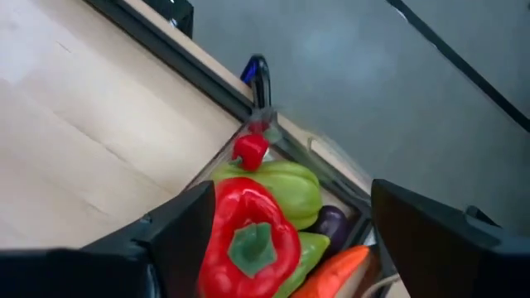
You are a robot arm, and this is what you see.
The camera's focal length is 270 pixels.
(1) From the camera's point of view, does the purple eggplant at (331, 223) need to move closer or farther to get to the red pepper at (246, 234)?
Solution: closer
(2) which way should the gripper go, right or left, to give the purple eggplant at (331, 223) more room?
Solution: left
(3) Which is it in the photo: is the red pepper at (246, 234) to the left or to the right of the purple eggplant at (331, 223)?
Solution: left
